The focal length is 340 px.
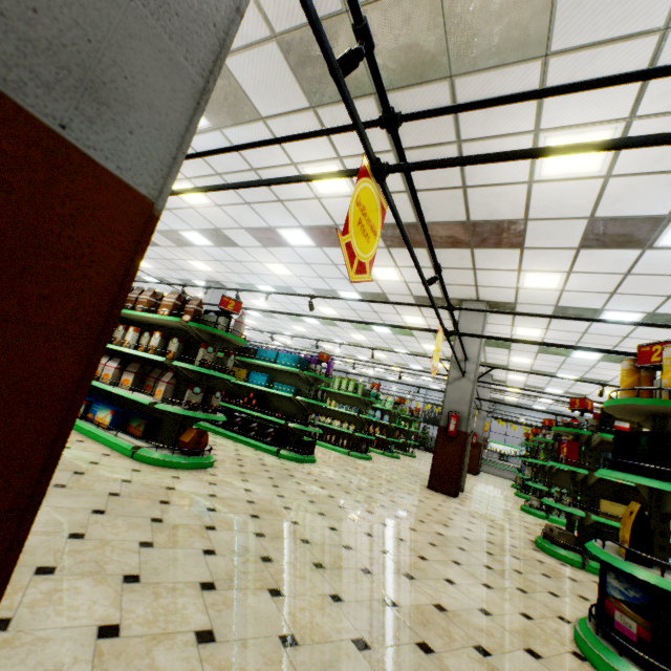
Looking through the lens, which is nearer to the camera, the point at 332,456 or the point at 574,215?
the point at 574,215

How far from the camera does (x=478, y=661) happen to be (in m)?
2.07

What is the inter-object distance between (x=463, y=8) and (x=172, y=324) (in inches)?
202

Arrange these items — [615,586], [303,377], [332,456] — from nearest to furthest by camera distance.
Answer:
[615,586] < [303,377] < [332,456]

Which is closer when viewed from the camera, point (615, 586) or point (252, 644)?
point (252, 644)

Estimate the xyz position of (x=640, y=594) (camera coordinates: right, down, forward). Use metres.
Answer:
(2.10, 1.79, 2.31)

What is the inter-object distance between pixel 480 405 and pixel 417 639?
15891mm

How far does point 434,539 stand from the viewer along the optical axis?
431 cm

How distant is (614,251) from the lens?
572cm

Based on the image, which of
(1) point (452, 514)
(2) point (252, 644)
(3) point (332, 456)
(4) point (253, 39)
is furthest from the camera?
(3) point (332, 456)

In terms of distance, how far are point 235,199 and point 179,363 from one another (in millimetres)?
4209

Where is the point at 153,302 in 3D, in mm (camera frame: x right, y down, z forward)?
(-2935, -533, 5414)

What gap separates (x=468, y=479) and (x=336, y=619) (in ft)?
42.2

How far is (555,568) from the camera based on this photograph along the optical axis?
441 centimetres

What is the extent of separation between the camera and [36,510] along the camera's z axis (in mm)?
641

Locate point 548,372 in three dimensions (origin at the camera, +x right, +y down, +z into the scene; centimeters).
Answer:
(896, 156, 1409)

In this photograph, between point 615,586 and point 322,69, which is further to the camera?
point 322,69

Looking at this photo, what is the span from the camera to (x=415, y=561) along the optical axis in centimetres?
340

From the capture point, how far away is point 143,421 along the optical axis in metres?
4.94

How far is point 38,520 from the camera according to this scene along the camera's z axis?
2.34 meters

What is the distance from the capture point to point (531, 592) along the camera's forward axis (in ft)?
11.1

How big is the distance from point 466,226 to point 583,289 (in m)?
3.25

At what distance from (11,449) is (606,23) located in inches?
186
